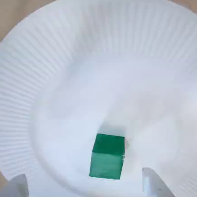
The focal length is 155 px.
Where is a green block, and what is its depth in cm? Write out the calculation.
Pixel: (107, 156)
Endpoints: (105, 178), (110, 134)
Span in the image = √((110 - 105)² + (178 - 134)²) = 44 px
Real span ≈ 3.2 cm
Depth = focal length · real span / span in the image = 155 · 3.2 / 44 = 11.3 cm
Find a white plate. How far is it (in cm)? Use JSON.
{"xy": [120, 56], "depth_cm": 10.0}
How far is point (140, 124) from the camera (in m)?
0.12
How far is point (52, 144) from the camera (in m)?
0.13
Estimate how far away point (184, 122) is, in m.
0.12
